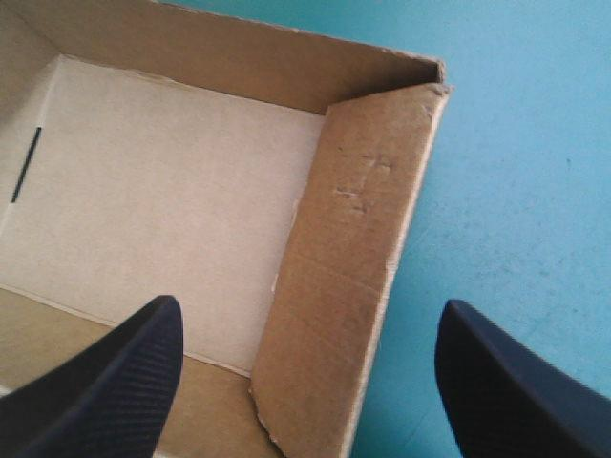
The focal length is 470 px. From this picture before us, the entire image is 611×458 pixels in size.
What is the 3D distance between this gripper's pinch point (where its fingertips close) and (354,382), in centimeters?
6.9

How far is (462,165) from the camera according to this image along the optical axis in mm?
300

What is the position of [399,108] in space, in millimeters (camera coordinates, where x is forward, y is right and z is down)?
(215, 43, -45)

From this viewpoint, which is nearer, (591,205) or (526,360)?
(526,360)

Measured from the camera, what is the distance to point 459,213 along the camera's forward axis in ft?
0.969

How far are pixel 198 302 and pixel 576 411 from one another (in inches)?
10.67

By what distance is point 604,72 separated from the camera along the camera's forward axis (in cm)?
29.1

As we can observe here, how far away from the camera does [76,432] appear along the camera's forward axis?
0.069 metres

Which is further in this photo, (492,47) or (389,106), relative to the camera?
(492,47)

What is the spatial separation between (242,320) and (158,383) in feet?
0.687

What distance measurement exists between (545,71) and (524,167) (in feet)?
0.207

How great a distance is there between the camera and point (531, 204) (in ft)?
0.946

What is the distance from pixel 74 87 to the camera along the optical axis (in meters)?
0.355

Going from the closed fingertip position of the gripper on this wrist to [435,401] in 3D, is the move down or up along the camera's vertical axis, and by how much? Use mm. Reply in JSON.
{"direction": "down", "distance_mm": 84}

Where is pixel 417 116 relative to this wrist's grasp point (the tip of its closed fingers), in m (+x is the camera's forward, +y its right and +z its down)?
(0.076, 0.046, -0.070)

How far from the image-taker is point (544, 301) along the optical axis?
10.99 inches

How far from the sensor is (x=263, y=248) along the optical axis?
31.5 centimetres

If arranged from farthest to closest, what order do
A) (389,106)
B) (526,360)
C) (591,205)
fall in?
(591,205)
(389,106)
(526,360)

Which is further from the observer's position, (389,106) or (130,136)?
(130,136)

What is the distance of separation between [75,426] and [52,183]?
32.0 cm

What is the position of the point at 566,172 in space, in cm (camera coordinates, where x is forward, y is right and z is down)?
(28.7, 15.8, -2.1)

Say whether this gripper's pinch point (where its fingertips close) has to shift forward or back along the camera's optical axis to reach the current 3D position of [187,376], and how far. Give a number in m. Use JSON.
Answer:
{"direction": "forward", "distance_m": 0.156}

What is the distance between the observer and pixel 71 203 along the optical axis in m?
0.343

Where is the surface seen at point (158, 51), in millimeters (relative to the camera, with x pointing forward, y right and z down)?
(295, -90, -97)

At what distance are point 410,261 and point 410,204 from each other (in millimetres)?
120

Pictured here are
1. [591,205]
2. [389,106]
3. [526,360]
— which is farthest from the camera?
[591,205]

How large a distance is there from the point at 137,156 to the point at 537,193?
267 mm
